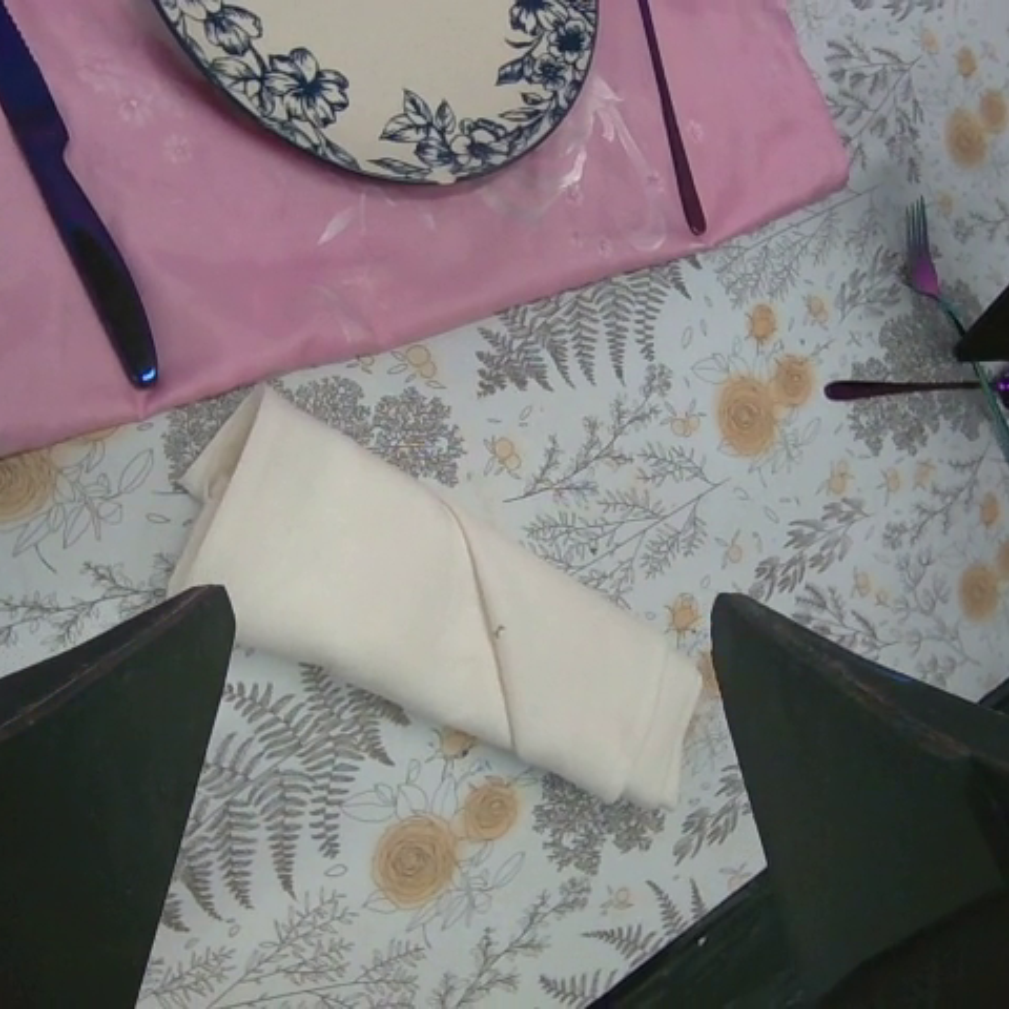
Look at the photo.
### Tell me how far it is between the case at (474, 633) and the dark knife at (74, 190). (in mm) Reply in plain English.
The distance of the case at (474, 633) from the dark knife at (74, 190) is about 238 mm.

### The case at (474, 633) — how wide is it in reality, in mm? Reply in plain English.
The case at (474, 633) is approximately 84 mm in width.

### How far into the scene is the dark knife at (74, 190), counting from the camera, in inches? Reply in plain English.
The z-distance from the camera to the dark knife at (74, 190) is 12.6 in.

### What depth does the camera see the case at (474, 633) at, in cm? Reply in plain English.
The distance between the lens and the case at (474, 633) is 35.1 cm.

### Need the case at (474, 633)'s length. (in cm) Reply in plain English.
The length of the case at (474, 633) is about 26.0 cm.

